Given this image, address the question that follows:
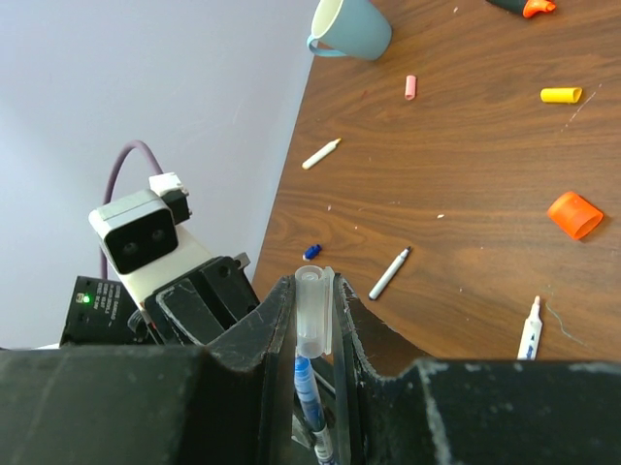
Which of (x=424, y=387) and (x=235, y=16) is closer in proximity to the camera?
(x=424, y=387)

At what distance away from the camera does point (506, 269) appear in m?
0.347

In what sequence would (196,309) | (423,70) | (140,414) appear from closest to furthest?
(140,414) < (196,309) < (423,70)

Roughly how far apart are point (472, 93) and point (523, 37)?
0.070 m

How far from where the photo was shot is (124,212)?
22.3cm

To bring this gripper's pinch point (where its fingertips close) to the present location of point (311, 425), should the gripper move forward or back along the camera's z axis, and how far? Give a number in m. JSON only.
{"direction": "forward", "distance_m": 0.041}

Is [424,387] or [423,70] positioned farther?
[423,70]

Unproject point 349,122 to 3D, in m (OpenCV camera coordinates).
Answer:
(0.052, -0.192, 0.632)

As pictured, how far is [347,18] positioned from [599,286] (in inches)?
18.09

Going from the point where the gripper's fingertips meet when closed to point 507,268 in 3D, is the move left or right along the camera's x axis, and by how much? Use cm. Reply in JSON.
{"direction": "right", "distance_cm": 17.5}

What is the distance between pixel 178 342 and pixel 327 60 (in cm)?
67.1

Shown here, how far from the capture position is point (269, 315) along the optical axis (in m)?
0.100

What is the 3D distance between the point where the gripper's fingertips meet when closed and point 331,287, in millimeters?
10

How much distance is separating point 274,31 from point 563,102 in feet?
2.103

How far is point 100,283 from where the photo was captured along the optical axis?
0.300 metres

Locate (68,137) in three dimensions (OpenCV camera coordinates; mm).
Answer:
(-430, -175, 650)

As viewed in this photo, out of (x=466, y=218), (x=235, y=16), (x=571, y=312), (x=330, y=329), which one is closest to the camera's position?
(x=330, y=329)

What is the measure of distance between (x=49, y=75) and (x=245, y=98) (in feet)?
1.114

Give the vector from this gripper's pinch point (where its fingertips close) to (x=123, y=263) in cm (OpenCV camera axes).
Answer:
(-11.9, -0.2, 8.5)

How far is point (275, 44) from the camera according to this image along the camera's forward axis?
803 millimetres

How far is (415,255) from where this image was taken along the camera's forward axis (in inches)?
17.56

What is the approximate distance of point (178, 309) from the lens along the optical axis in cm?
22.7

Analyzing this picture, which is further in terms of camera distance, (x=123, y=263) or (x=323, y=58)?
(x=323, y=58)

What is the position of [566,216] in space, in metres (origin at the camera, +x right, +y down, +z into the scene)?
(0.197, -0.018, 0.301)

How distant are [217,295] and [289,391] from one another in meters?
0.160

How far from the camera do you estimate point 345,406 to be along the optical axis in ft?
0.253

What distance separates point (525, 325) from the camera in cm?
31.7
